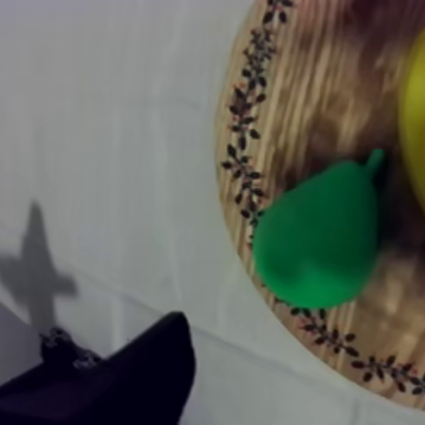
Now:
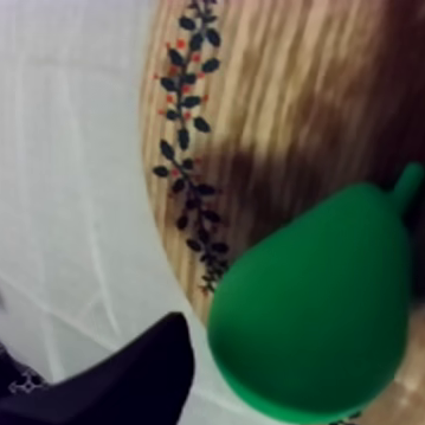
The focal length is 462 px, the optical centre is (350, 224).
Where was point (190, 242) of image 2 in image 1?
[243, 211]
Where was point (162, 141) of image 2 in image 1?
[229, 145]
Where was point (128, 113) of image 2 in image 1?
[204, 131]
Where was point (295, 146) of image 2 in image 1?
[310, 145]
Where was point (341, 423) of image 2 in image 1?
[342, 346]
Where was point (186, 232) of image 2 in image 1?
[241, 205]
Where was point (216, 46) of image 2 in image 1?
[263, 86]
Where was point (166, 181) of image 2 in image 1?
[230, 171]
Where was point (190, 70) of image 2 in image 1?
[248, 101]
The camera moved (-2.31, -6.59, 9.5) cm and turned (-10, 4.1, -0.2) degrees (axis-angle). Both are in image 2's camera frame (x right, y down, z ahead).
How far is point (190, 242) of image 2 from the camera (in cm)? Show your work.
In image 1: (243, 211)
Lens distortion: too large to triangulate
Estimated depth ≈ 18.4 cm
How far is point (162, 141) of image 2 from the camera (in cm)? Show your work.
In image 1: (229, 145)
Lens distortion: too large to triangulate
Estimated depth ≈ 17.1 cm
